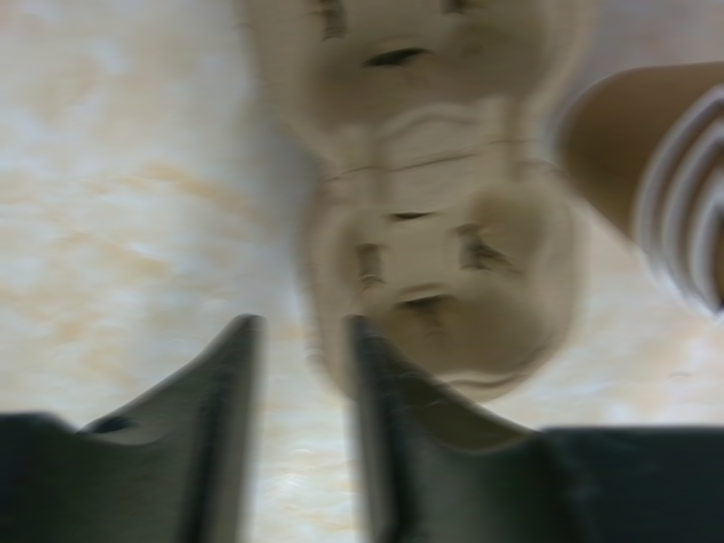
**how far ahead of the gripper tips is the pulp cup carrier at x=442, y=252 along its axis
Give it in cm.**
Roughly 5.3 centimetres.

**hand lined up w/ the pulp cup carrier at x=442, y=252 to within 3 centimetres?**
No.

